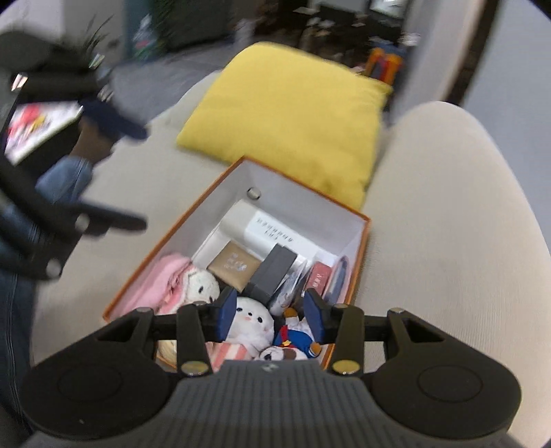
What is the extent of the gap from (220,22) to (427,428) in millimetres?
3930

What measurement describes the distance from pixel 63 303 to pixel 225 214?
0.32 meters

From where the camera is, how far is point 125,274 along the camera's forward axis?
1.142ft

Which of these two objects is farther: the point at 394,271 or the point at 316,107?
the point at 316,107

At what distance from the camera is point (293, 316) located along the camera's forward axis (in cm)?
30.9

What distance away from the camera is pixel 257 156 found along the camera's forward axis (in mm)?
509

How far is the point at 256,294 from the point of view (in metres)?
0.31

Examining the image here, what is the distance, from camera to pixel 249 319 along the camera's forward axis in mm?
288

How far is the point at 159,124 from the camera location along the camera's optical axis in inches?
25.02

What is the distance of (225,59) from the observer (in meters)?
2.29

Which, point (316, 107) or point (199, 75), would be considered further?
point (199, 75)

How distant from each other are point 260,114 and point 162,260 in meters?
0.38

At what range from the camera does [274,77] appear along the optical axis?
0.52 m

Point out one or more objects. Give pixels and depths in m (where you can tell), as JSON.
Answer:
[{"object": "yellow cushion", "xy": [293, 114], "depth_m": 0.503}, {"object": "sofa", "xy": [447, 206]}]

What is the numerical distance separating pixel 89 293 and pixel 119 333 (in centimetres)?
34.5

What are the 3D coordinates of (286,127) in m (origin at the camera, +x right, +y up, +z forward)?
(0.018, 0.226, 0.500)

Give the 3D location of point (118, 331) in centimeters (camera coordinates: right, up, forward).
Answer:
(-5.5, -3.3, 7.1)

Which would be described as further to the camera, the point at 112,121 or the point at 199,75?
the point at 199,75
